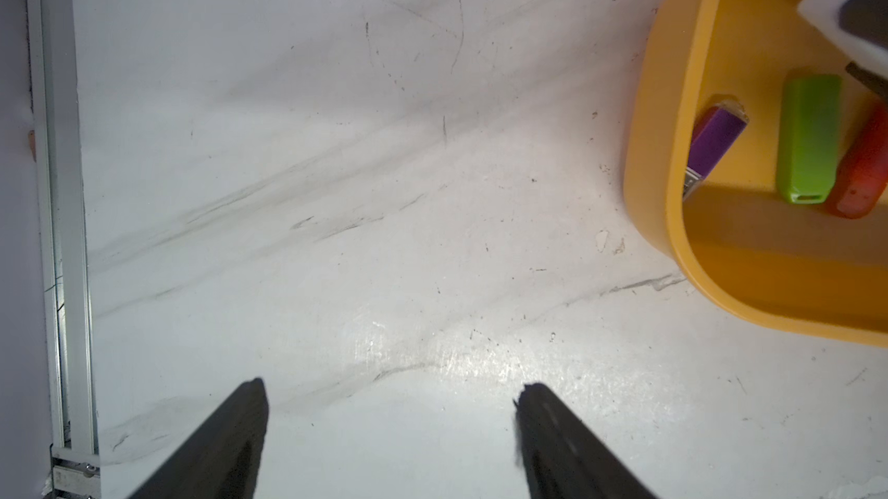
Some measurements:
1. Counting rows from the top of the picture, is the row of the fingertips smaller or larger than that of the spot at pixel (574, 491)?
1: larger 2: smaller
2
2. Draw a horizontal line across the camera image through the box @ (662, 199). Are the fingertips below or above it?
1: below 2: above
1
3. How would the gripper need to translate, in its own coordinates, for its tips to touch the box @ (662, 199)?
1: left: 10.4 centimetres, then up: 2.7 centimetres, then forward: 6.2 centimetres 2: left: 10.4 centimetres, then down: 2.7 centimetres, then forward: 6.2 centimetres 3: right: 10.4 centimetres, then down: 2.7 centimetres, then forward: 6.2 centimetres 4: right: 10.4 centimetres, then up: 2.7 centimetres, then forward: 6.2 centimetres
4
